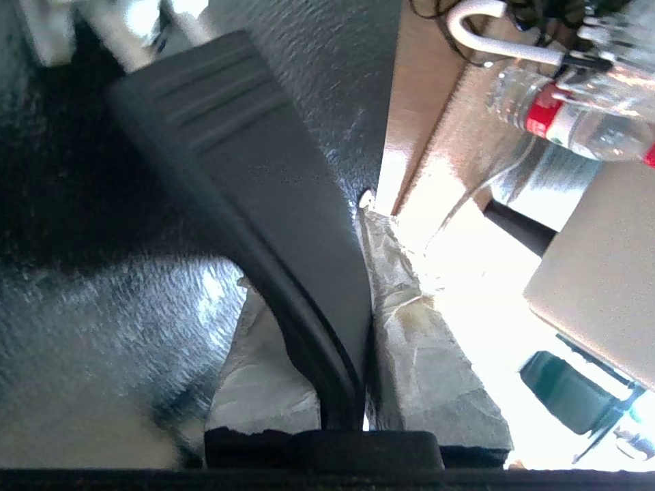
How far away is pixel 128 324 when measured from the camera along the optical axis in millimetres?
216

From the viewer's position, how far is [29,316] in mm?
185

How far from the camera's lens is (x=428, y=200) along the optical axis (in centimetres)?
69.6

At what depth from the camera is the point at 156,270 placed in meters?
0.201

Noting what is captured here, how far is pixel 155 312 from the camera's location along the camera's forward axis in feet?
0.709

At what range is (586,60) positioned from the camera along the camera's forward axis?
41.6cm
